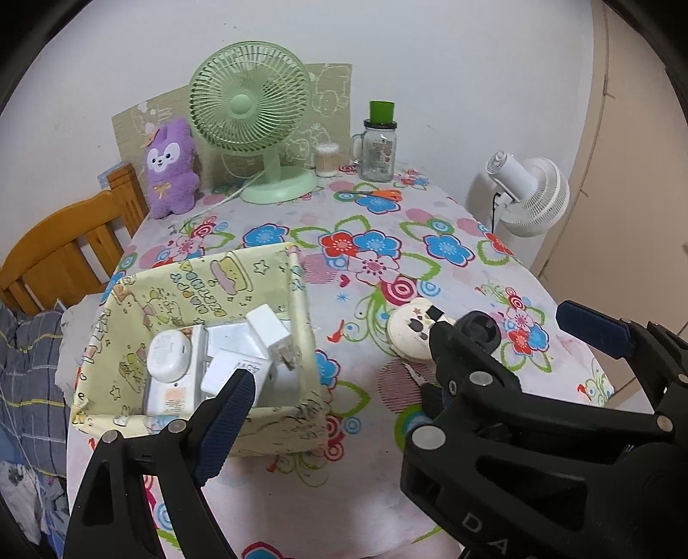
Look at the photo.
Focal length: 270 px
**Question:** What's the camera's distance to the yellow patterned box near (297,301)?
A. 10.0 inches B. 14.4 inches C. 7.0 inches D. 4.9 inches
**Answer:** C.

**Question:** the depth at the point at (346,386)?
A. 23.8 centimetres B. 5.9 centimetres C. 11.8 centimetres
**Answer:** A.

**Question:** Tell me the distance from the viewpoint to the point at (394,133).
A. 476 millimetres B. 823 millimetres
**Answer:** A.

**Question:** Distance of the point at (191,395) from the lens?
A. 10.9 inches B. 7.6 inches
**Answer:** B.

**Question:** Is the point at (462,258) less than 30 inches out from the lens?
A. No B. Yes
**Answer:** B.

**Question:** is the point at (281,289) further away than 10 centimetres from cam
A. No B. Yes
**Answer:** B.

